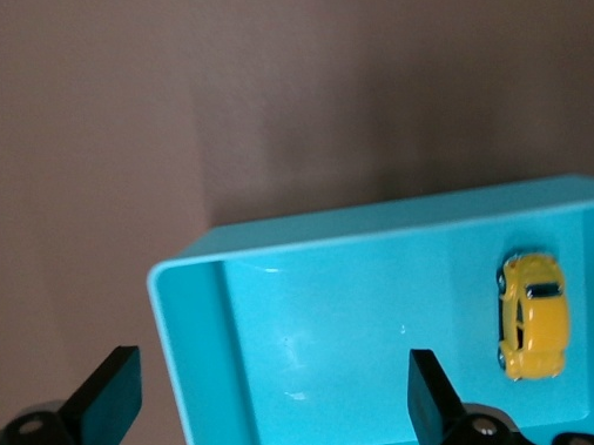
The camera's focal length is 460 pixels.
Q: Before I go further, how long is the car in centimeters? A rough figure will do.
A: 10
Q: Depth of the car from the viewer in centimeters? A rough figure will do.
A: 33
